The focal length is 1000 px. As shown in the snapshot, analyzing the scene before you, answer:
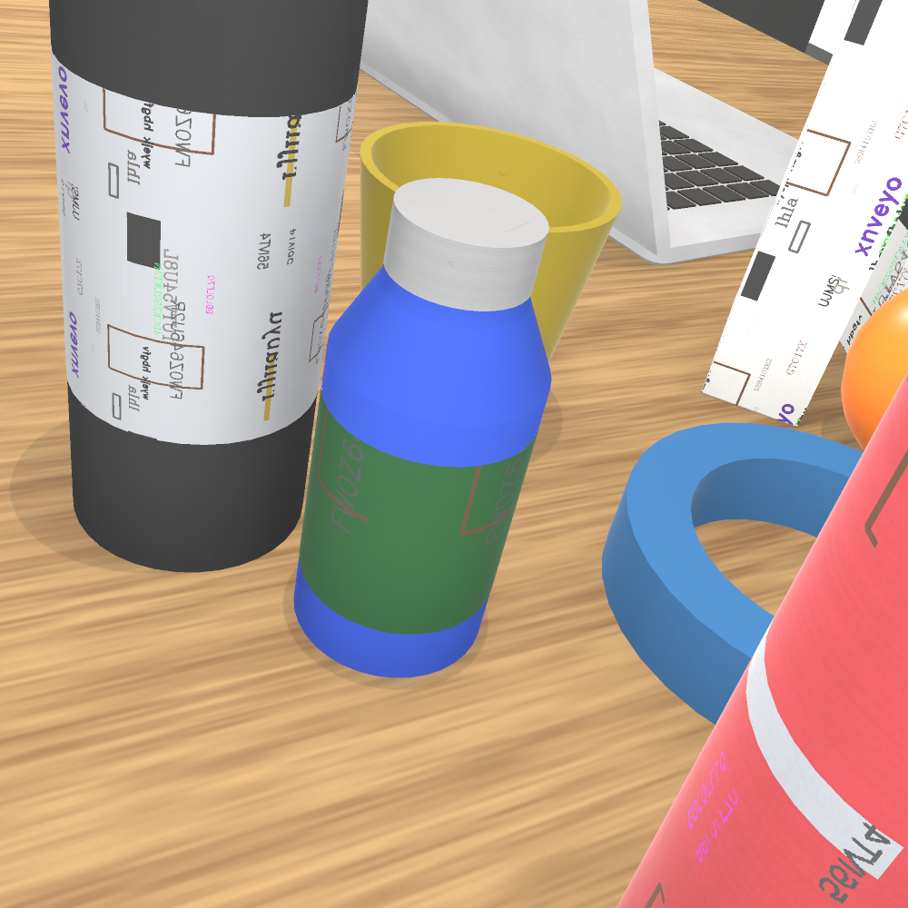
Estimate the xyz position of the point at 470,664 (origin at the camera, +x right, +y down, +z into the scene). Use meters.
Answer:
(0.004, 0.051, 0.241)

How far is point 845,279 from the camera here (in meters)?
0.327

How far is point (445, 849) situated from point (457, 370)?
9.6 centimetres

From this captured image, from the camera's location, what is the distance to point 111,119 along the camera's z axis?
18.2cm

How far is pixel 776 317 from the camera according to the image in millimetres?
341

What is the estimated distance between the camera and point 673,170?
52.1 cm

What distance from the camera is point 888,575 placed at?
0.112 m

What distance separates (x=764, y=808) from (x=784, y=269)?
0.236m

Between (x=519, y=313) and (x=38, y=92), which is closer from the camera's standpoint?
(x=519, y=313)

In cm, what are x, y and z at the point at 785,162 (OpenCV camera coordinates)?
(19.0, -16.6, 57.1)

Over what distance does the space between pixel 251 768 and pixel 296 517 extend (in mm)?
76

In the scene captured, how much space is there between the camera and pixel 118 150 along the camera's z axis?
0.185m

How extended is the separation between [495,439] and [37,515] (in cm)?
12.9

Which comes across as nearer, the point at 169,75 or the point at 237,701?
the point at 169,75

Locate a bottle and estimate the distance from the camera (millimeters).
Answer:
(424, 432), 191 millimeters

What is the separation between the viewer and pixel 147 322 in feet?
0.673

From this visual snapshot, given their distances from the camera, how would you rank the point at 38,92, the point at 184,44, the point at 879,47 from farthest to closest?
1. the point at 38,92
2. the point at 879,47
3. the point at 184,44

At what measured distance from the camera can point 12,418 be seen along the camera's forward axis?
11.08 inches
